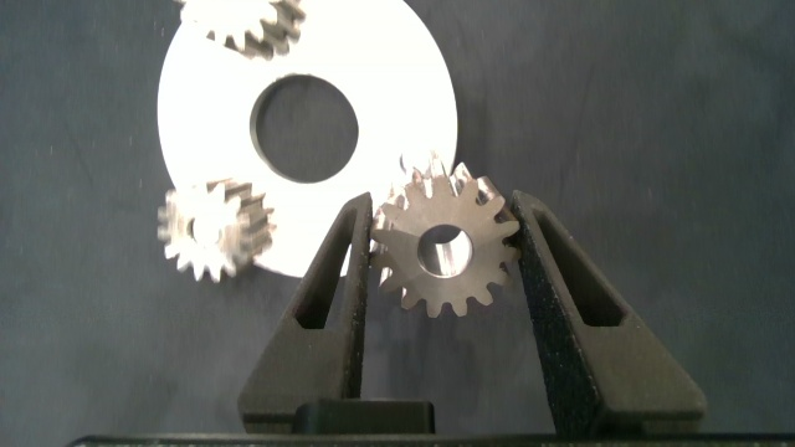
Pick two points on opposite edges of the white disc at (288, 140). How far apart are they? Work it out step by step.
True size ≈ 13.6 cm
Opposite edges: (166, 165), (455, 107)
Size in pixels = √((455 - 166)² + (165 - 107)²) = 295 px
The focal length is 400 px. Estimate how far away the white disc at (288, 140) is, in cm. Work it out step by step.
Distance from the camera = focal length · true size / size in pixels = 400 · 13.6 / 295 = 18.4 cm
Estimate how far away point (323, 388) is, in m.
0.066
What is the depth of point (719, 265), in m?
0.188
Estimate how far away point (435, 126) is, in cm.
17.6
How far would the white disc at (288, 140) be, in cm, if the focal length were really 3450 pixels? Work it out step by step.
Distance from the camera = focal length · true size / size in pixels = 3450 · 13.6 / 295 = 159.1 cm
